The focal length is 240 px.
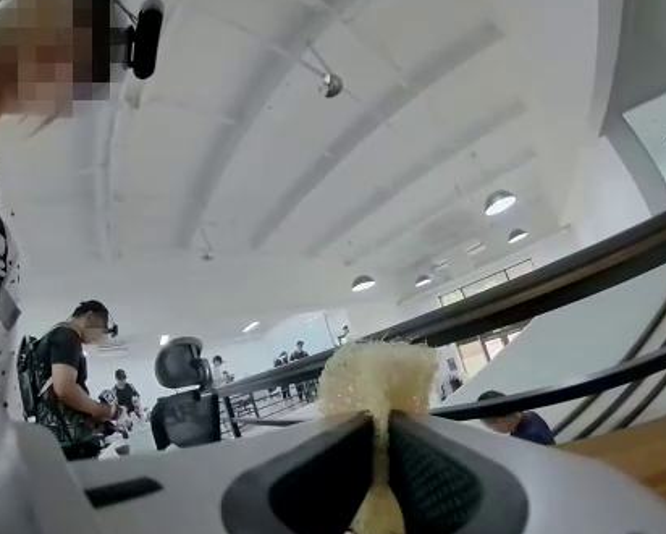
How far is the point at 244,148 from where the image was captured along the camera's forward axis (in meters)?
3.039

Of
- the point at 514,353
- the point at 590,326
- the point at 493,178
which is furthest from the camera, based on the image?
the point at 493,178

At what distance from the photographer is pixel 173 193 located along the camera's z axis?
3457 mm

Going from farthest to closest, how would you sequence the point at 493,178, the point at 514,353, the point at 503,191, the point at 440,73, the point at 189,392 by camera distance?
the point at 493,178
the point at 503,191
the point at 440,73
the point at 514,353
the point at 189,392

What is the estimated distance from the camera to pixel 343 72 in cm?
254.2

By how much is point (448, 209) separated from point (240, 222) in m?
4.911

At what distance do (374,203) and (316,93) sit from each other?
278.0 centimetres

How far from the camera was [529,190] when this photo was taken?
16.034 feet

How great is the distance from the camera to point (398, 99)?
2991 mm

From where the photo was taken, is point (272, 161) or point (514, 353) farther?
point (272, 161)

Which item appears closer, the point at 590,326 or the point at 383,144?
the point at 590,326

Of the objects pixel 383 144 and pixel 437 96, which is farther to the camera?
pixel 383 144

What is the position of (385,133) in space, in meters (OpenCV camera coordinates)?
(0.744, -2.084, 3.509)

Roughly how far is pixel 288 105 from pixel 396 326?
325.6 cm

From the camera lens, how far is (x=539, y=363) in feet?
4.257

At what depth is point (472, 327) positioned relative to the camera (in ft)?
1.310

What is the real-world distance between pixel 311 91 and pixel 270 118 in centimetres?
61.2

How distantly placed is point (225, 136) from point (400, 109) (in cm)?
233.5

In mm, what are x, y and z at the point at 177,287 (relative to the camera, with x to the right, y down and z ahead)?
(-3485, 382, 5143)

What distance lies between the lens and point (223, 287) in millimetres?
5587

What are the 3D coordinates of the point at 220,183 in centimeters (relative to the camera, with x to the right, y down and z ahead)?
(-161.5, -118.8, 338.9)

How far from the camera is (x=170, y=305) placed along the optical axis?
5.007m

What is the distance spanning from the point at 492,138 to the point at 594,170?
197.3 centimetres
